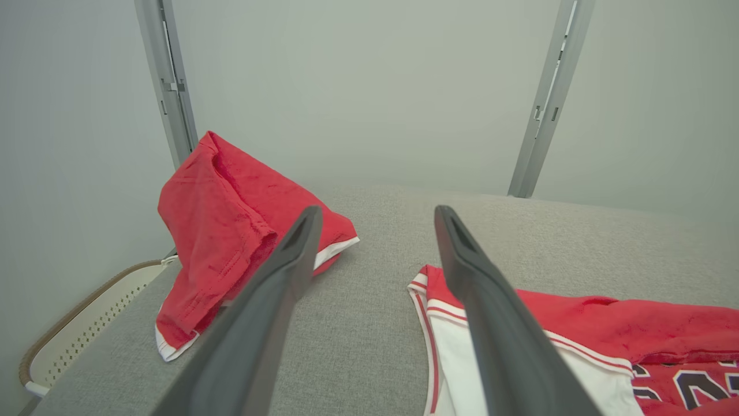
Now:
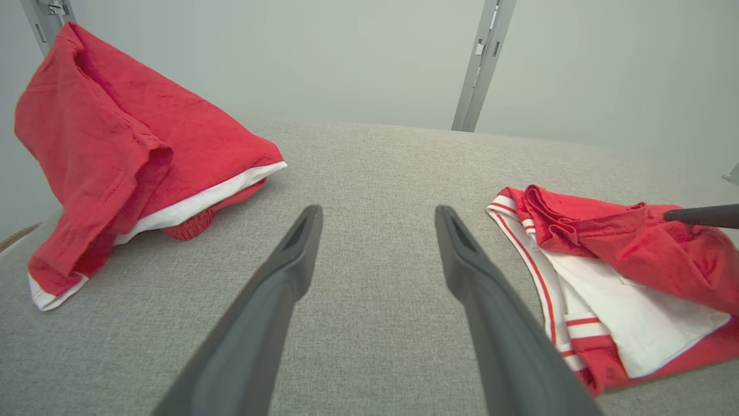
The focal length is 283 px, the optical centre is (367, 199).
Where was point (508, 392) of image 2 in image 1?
on the gripper
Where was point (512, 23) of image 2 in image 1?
[571, 90]
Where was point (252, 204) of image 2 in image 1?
[328, 273]
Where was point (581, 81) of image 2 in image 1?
[650, 143]
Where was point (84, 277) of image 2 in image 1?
[197, 334]
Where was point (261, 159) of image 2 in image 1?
[340, 236]
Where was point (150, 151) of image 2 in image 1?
[263, 237]
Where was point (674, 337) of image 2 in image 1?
out of view
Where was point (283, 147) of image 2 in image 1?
[353, 216]
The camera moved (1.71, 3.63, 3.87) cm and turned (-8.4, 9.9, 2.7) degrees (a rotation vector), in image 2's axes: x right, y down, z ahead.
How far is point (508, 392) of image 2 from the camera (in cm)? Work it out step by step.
Match in image 1: it moves with the camera, so can't triangulate
Estimated depth ~ 5.4 cm
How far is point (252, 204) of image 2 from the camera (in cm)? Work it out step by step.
Match in image 1: (328, 273)
Lens distortion: small
Without the rotation = (328, 273) rotated by (8.4, -9.9, -2.7) degrees = (281, 235)
Shift in y = 235 - 204 = 31 px
Pixels from centre = 235 - 199 = 36 px
Depth = (focal length * move down - pixels from centre * move ahead) / shift = (283 * 3.63 - 36 * 3.87) / 31 = (1027.29 - 139.32) / 31 = 887.97 / 31 = 28.6 cm
